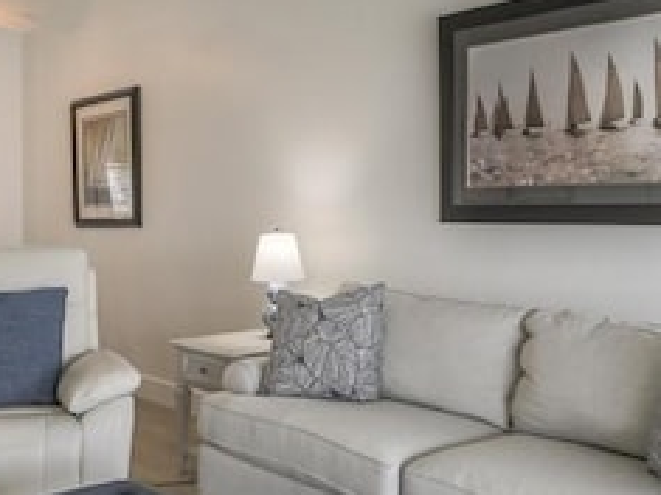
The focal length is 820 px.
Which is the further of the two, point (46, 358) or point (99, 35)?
point (99, 35)

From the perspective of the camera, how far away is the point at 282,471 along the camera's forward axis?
2742 millimetres

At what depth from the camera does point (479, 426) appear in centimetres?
269

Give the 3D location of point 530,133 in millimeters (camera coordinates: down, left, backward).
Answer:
(-434, -761, -3068)

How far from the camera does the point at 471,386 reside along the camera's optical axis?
280 cm

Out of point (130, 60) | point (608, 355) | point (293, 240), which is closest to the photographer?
point (608, 355)

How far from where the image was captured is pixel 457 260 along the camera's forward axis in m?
3.40

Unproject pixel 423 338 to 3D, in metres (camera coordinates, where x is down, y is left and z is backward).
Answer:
(0.33, -0.34, -2.96)

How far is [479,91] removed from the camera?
3.23 m

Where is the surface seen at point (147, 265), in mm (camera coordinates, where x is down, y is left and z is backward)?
(108, 1133, -5207)

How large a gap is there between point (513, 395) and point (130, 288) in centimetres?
326

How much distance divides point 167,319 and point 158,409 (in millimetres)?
533

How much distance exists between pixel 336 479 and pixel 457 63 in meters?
1.72

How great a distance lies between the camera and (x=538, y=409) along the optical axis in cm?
259

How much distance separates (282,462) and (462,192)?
1302 millimetres

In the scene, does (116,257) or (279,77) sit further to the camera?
(116,257)

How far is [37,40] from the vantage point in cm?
620

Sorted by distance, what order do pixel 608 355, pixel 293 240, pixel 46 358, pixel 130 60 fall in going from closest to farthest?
pixel 608 355 → pixel 46 358 → pixel 293 240 → pixel 130 60

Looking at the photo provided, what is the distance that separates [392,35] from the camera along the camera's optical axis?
3.62 m

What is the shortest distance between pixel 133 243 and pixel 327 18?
2172 mm

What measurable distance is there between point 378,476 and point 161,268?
118 inches

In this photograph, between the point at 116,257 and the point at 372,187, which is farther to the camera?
the point at 116,257

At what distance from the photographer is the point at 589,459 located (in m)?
2.28
